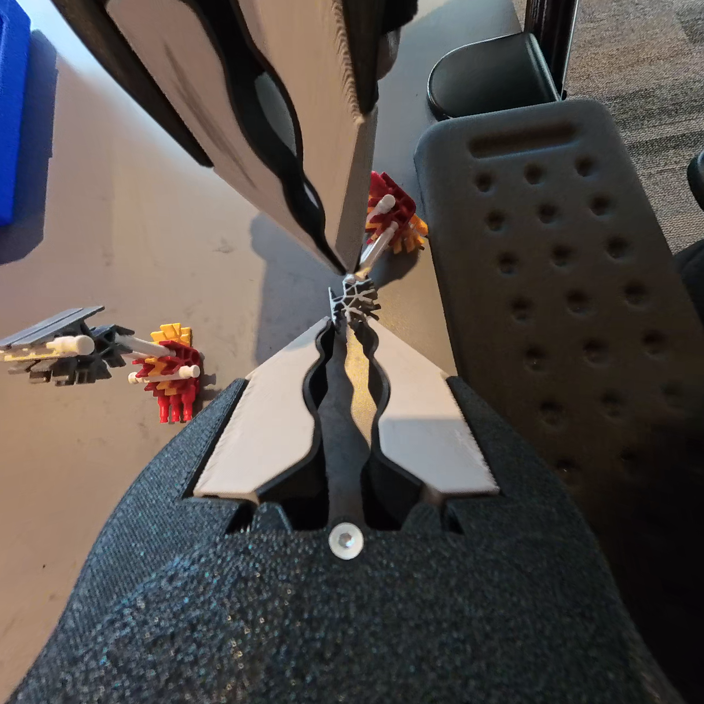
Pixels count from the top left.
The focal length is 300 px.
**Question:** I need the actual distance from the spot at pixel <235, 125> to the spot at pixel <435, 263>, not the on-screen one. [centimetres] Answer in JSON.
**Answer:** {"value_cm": 10.3}

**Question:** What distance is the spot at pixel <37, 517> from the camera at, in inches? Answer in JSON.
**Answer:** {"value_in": 5.9}

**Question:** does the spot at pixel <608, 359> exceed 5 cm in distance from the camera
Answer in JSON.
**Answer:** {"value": true}

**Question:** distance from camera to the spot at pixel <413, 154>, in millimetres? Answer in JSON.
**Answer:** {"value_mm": 173}

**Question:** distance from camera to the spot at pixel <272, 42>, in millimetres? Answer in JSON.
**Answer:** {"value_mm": 74}

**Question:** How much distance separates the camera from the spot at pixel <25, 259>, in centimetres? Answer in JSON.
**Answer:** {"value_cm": 18.6}

